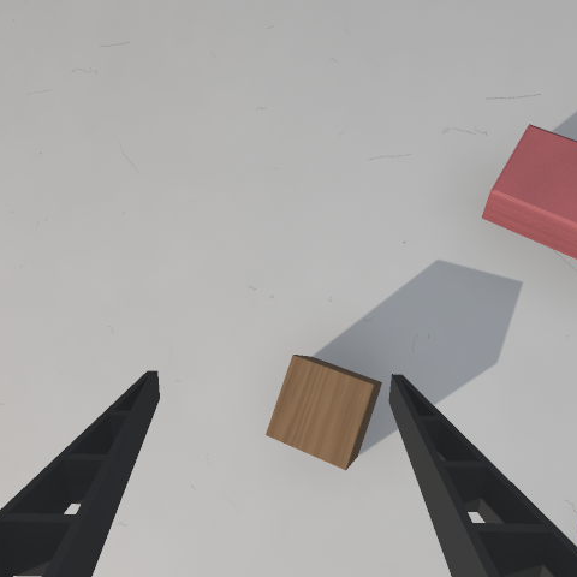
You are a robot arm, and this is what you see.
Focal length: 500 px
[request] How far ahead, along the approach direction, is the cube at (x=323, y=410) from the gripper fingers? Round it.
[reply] Approx. 3 inches.
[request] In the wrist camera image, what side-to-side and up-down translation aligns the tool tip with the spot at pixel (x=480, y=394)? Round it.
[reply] The offset is 4 inches right and 3 inches down.
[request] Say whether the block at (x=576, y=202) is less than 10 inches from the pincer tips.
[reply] Yes
